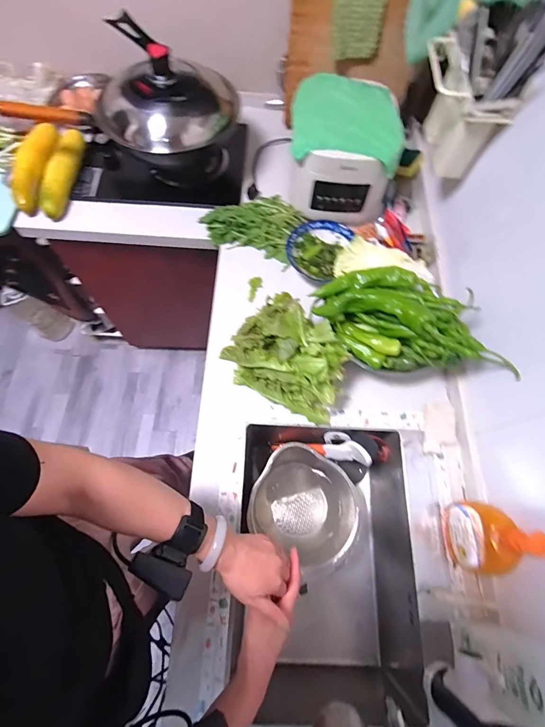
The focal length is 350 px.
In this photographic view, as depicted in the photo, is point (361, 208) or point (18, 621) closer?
point (18, 621)

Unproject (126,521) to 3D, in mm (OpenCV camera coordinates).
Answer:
(-157, 170, 371)

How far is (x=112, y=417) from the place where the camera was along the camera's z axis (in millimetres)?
1416

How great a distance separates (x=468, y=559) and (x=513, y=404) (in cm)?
40.0

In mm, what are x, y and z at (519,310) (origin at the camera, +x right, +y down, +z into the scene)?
(582, -126, 815)

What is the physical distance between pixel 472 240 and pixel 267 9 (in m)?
0.815

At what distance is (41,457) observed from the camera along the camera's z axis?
0.304 m

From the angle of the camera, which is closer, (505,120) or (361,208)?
(505,120)

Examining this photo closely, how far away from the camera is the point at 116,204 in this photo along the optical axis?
2.843 feet

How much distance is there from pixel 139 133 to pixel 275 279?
43.5 cm

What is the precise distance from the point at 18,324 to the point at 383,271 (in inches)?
59.63

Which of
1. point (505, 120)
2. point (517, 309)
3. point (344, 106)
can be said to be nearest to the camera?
point (505, 120)

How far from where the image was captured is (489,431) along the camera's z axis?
79.3 centimetres

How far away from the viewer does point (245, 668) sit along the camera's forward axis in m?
0.427

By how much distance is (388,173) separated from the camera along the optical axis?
0.734 m

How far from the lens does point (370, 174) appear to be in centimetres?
73.7

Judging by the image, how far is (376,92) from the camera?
0.763m

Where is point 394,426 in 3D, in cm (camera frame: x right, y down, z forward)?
(24.2, 12.5, 68.7)

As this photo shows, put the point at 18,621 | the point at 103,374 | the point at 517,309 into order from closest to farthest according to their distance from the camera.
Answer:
the point at 18,621 → the point at 517,309 → the point at 103,374

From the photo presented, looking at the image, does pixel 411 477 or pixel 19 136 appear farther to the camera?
pixel 19 136

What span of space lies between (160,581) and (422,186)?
101.5cm

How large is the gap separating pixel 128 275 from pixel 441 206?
2.973ft

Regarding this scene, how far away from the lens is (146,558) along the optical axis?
39.6 centimetres
